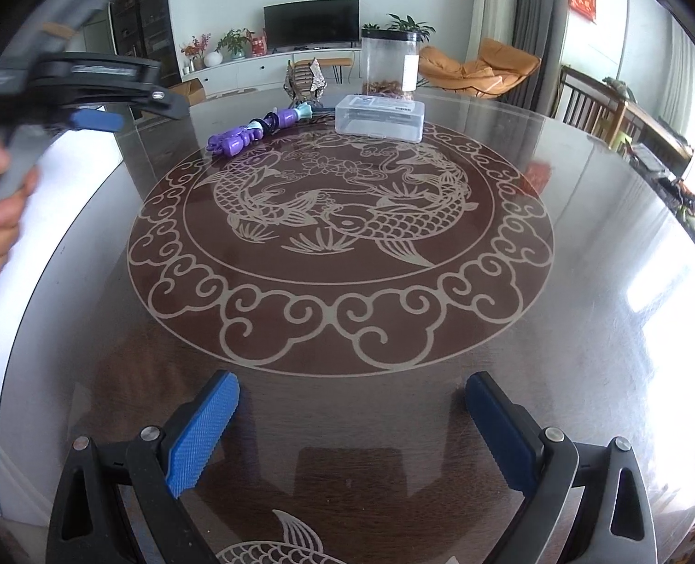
Input: Can you tell how far point x=249, y=104 is from the camera?
Output: Looks like 0.380 metres.
Input: Is the separation between point x=461, y=318 and the camera under 0.3 metres? Yes or no?
Output: Yes.
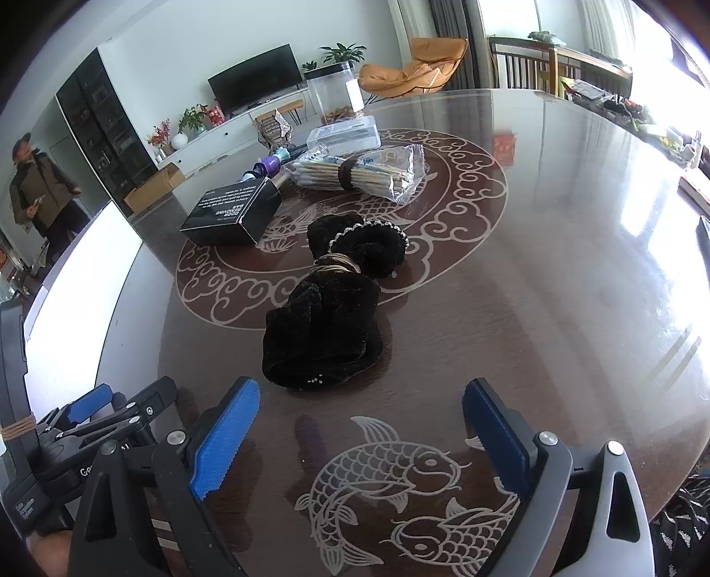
Input: Can you tell how far point x=424, y=480 is from the camera?
Output: Looks like 0.099 metres.
Input: Is the separation between point x=437, y=382 and the camera under 0.07 metres? Yes or no?
Output: No.
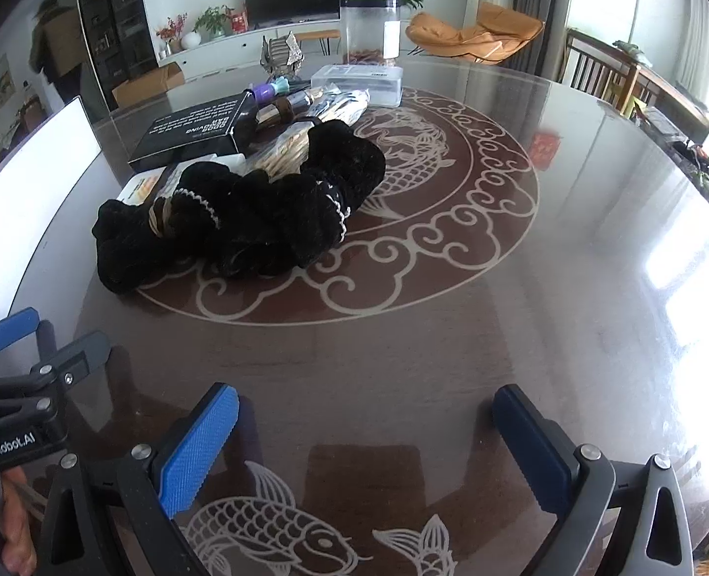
Input: Can you tell how far point x=418, y=296 is from the camera?
Output: Looks like 0.139 metres.
Input: Is the separation between point x=212, y=318 and the camera under 0.09 metres? Yes or no?
Output: No.
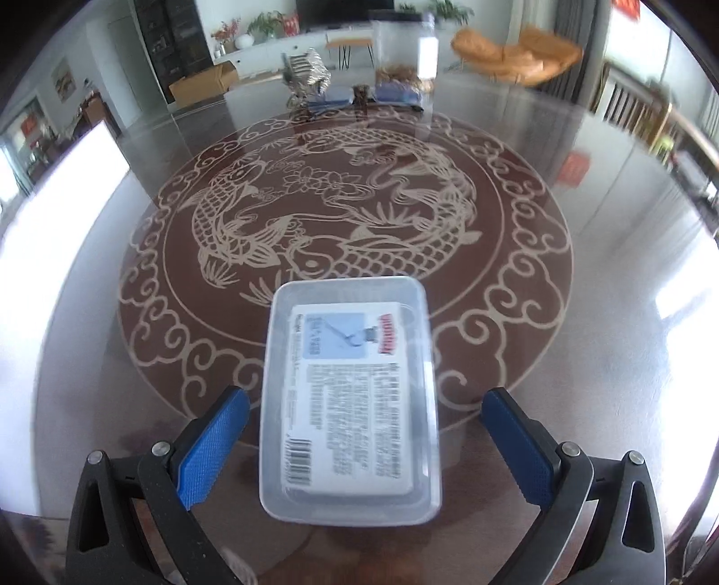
Input: Can you tell how far point x=381, y=235 is from the camera?
Output: Looks like 0.157 metres.
Input: Is the separation between point x=347, y=463 and the camera under 0.1 metres? Yes or no?
Output: Yes.
